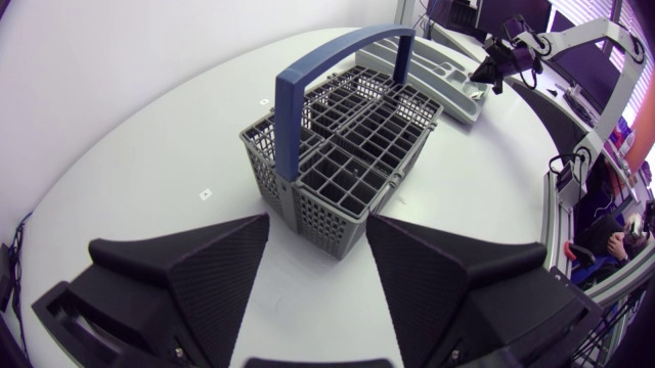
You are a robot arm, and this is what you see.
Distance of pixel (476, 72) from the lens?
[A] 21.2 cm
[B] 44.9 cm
B
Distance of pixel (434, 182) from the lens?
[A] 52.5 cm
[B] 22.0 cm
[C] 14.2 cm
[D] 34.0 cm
D
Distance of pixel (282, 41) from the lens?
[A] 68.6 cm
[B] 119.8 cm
A
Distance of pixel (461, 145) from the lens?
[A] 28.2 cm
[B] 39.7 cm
B
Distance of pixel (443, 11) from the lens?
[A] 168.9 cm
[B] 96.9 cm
B
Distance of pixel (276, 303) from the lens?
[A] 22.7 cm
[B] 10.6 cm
A
